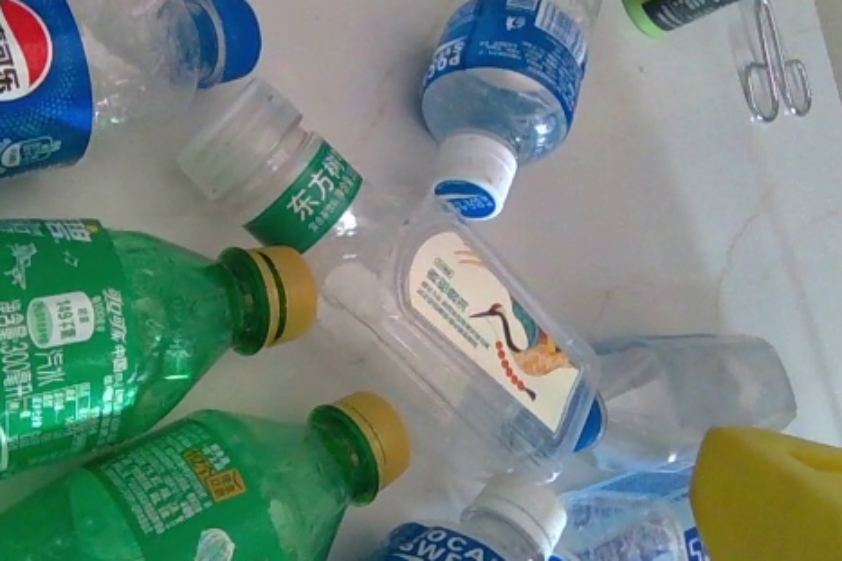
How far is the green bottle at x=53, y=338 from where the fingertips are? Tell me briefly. The distance separating the green bottle at x=53, y=338 from the fingertips is 8.3 centimetres.
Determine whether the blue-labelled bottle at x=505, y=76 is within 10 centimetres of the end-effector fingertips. No.
